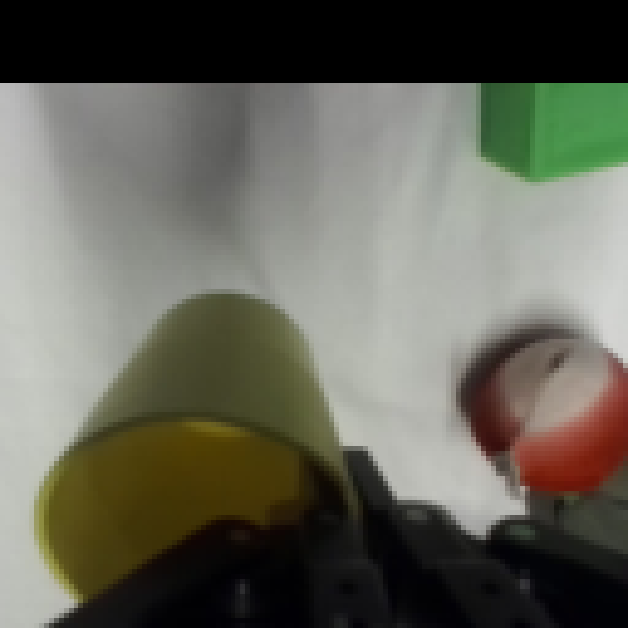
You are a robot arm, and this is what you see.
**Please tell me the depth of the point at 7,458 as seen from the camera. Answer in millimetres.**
~329 mm.

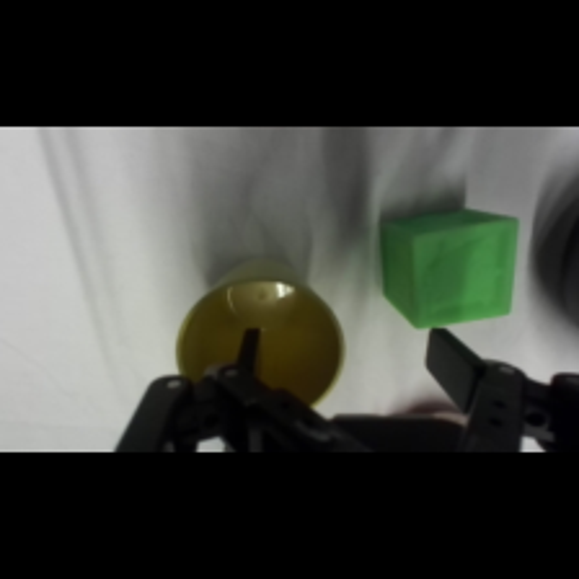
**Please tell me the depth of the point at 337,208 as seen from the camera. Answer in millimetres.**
~203 mm.

